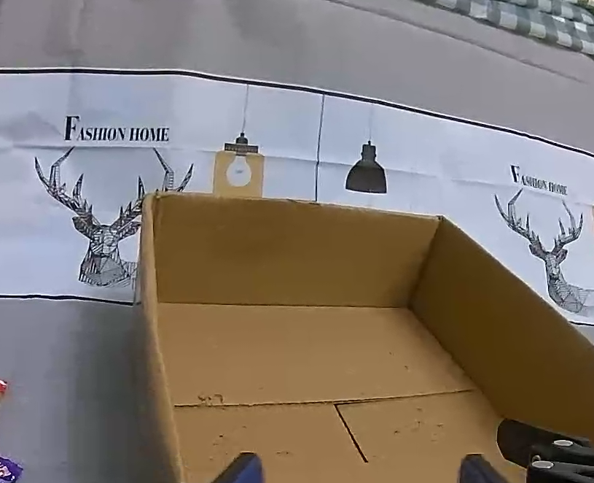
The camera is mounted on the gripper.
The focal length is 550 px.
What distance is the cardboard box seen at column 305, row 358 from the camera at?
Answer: 443 mm from the camera.
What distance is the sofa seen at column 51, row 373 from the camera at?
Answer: 398 mm from the camera.
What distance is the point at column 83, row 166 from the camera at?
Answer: 610 mm from the camera.
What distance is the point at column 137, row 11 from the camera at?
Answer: 600 mm from the camera.
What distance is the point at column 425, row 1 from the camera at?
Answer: 719 mm from the camera.
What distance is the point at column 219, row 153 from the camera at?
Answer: 651 mm from the camera.
